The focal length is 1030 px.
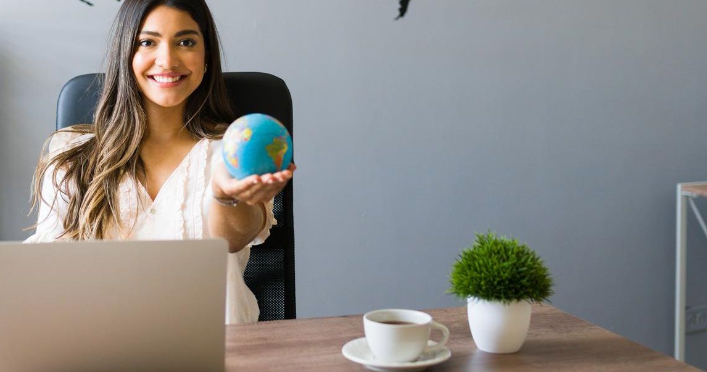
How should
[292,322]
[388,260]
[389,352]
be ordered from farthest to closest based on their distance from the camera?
[388,260], [292,322], [389,352]

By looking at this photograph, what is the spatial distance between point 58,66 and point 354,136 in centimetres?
91

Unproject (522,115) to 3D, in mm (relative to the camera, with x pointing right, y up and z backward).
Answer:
(544, 228, -3362)

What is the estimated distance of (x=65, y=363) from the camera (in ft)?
4.13

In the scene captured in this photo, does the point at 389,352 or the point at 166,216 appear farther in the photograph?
the point at 166,216

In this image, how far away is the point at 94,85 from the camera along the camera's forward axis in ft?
6.50

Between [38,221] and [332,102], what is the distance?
1266 millimetres

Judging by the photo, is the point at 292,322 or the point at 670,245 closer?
the point at 292,322

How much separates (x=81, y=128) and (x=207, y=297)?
0.80 m

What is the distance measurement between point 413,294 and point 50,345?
6.94 ft

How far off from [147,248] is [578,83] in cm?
244

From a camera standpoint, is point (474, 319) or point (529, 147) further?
point (529, 147)

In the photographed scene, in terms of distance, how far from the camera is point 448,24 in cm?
323

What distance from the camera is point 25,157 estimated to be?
9.21 feet

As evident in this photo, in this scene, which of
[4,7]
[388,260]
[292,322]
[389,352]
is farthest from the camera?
[388,260]

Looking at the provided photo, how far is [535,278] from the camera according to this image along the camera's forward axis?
4.91 feet

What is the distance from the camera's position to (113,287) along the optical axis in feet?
4.02

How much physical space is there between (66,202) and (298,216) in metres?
1.21

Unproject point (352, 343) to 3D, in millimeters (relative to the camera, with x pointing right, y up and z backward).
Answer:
(-2, -231, -1512)

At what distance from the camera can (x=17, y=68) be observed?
9.08 feet

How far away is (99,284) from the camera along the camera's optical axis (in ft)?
4.01

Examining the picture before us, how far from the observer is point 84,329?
1.24 meters

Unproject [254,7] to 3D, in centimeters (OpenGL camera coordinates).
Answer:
(-29, 52, -300)
